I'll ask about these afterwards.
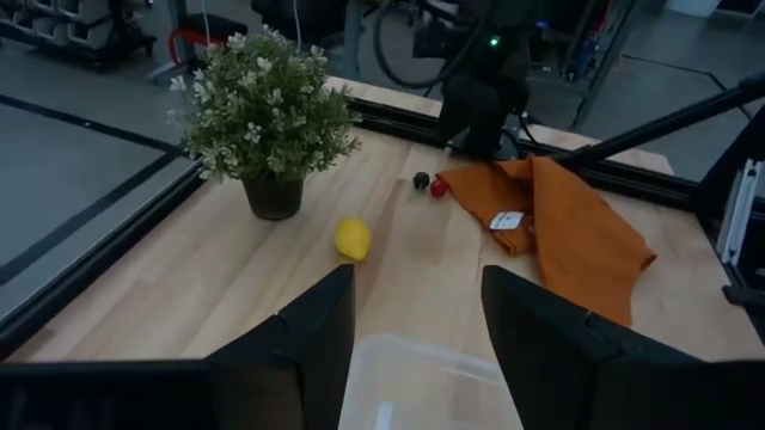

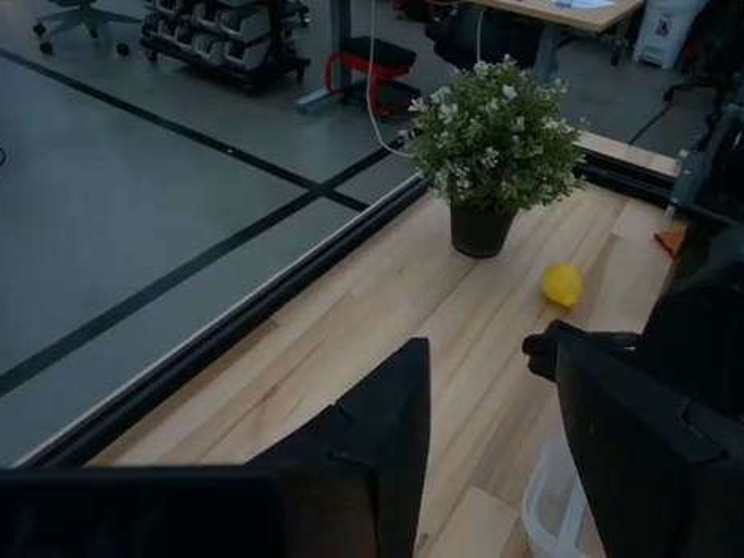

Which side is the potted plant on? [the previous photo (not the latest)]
left
